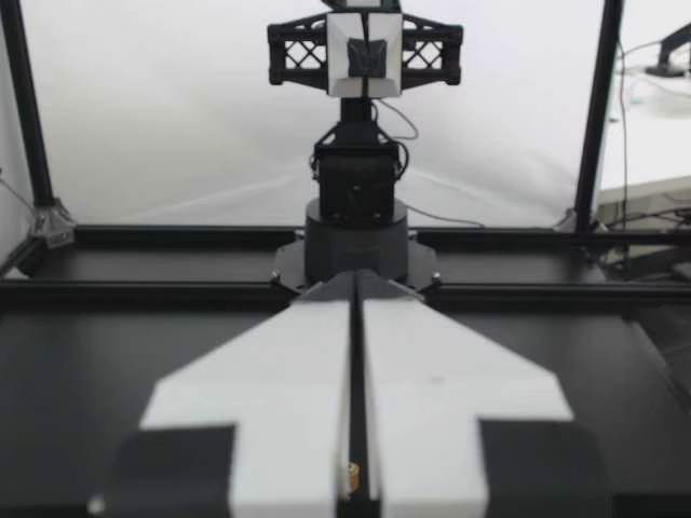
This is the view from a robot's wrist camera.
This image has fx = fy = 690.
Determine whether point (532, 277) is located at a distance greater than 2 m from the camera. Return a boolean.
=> false
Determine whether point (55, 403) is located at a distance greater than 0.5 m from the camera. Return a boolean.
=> true
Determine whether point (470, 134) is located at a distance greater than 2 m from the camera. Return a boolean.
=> false
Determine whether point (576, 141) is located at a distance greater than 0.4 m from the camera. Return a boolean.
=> true
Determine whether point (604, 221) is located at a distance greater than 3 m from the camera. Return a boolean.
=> false
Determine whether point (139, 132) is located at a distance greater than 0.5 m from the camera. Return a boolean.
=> true
